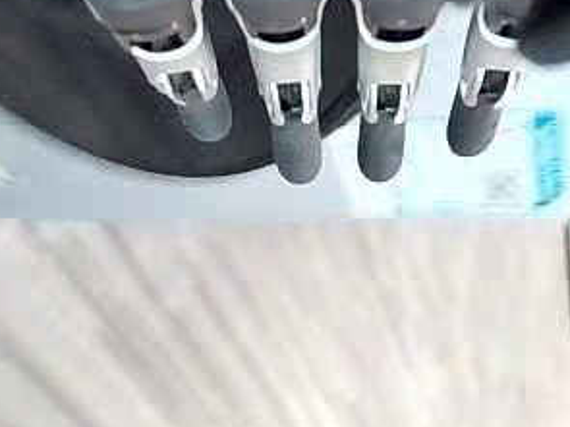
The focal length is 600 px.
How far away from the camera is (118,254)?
89.3cm

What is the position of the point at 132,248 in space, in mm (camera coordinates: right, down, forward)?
(-220, 54, 913)

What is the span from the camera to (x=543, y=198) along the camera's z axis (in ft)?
1.150

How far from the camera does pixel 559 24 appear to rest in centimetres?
6.6

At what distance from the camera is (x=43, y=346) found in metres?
0.799

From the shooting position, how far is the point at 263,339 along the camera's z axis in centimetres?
117.9

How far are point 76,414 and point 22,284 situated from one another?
200 millimetres

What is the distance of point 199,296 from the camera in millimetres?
1033

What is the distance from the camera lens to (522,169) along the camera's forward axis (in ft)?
1.127

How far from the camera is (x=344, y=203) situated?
42.7 centimetres

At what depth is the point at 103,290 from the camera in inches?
34.29

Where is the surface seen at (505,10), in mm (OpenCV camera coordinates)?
(27, -24, 74)

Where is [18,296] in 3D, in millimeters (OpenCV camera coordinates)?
(-321, 105, 772)
